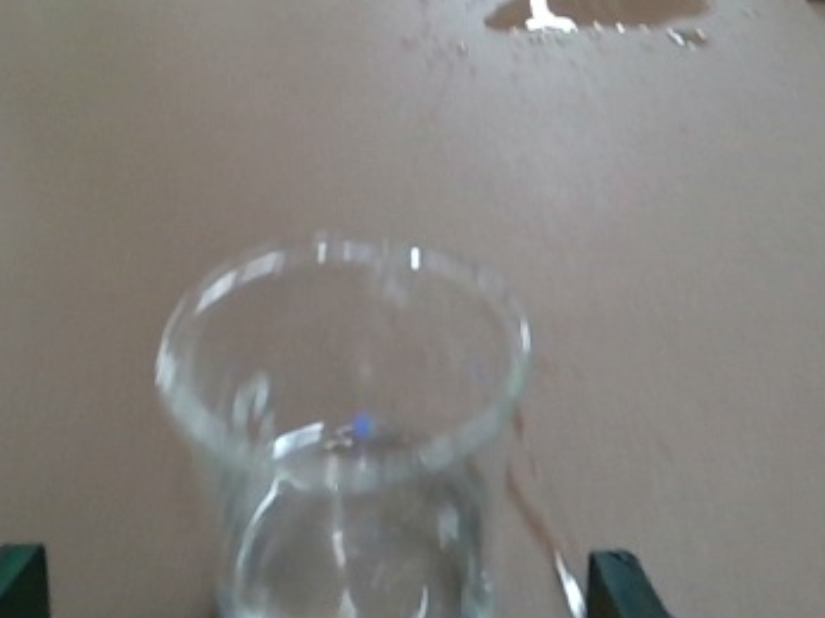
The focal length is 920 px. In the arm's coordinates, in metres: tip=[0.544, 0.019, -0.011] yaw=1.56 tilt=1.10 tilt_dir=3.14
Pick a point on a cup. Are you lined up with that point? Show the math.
Cup: at (341, 376)
Spot straight below the gripper: (325, 572)
Offset right in the picture ~ 0.002 m
Offset up in the picture ~ 0.046 m
Picture right, in the arm's axes = (cos(yaw), sin(yaw)) = (cos(1.56), sin(1.56)) = (0.011, 1.000)
Picture up, in the arm's axes = (-sin(yaw), cos(yaw)) = (-1.000, 0.011)
Move = offset right * picture right + offset up * picture up = 0.002 * (0.011, 1.000) + 0.046 * (-1.000, 0.011) = (-0.046, 0.003) m
New position = tip + move = (0.544, 0.019) + (-0.046, 0.003) = (0.498, 0.022) m
Distance to move = sqrt((-0.046)**2 + 0.003**2) = 0.046 m
Lined up (within 0.02 m)? 0.046 >= 0.02, so no
